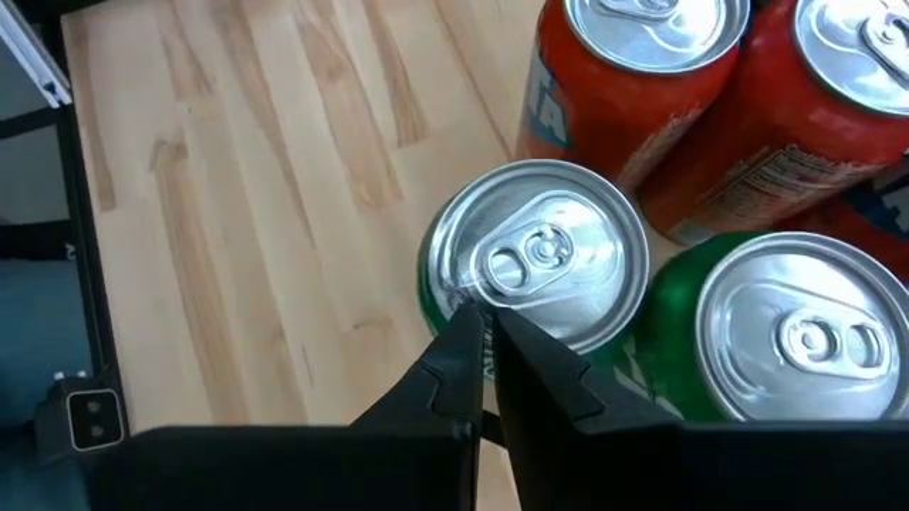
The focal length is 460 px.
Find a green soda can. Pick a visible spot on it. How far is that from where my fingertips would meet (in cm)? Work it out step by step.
Where the fingertips would meet: pixel (497, 330), depth ≈ 10.9 cm
Green soda can: pixel (533, 277), depth ≈ 11.5 cm
Ahead = object depth - fingertip depth = 11.5 - 10.9 = 0.6 cm
Right of the fingertips ≈ 1.0 cm
Down from the fingertips ≈ -1.2 cm
Distance = √(ahead² + right² + down²) = √(0.6² + 1.0² + (-1.2)²) = 1.7 cm
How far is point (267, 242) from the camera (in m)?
0.41
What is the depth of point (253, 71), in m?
0.45
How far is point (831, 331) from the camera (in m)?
0.11
